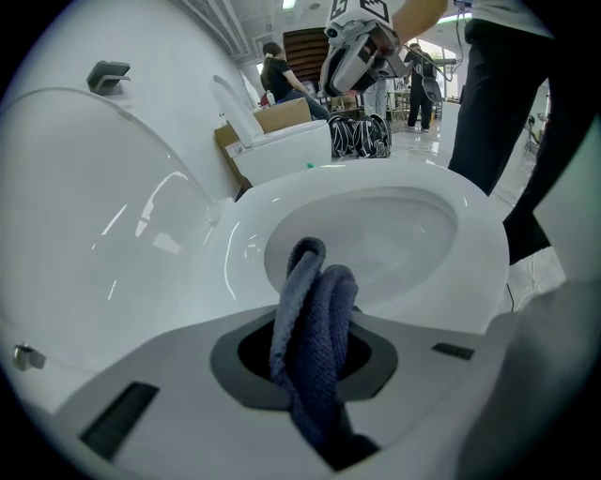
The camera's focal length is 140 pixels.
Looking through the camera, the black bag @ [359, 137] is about 110 centimeters away.
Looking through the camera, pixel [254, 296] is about 15 centimeters away.
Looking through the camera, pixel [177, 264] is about 16 centimeters away.
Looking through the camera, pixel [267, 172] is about 89 centimeters away.
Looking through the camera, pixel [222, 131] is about 93 centimeters away.
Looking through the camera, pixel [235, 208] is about 25 centimeters away.
